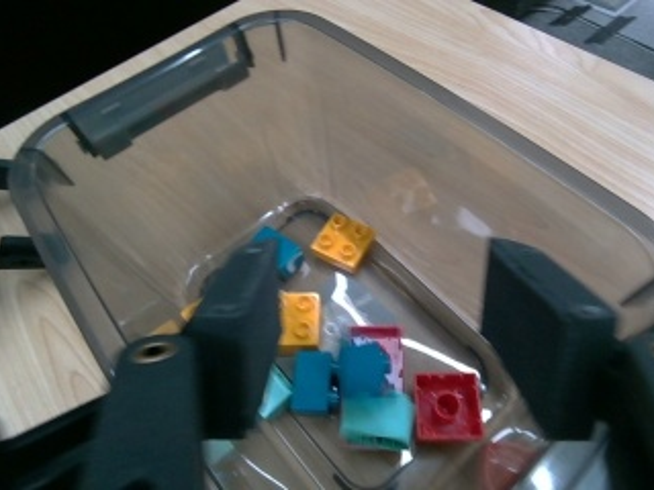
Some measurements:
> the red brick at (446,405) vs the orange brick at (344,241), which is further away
The orange brick.
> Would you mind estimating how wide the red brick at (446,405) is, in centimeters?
Roughly 3.2 centimeters.
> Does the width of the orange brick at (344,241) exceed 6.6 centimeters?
No.
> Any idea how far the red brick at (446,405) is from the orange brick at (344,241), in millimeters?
Roughly 115 millimeters.
